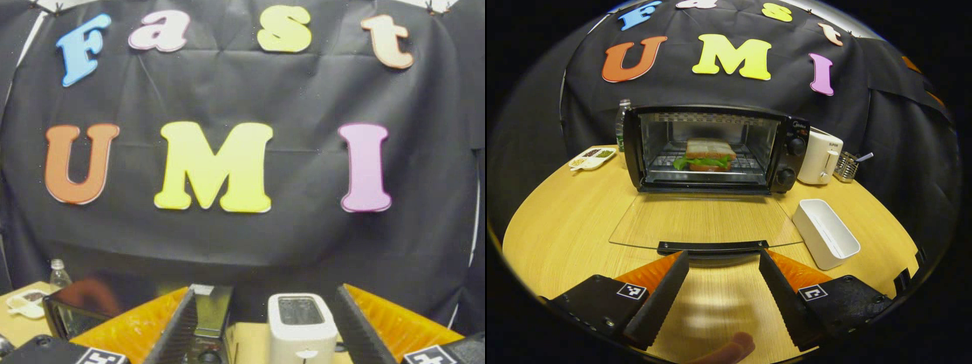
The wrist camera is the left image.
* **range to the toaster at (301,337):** 415 mm
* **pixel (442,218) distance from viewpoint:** 752 mm
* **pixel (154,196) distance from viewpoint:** 846 mm
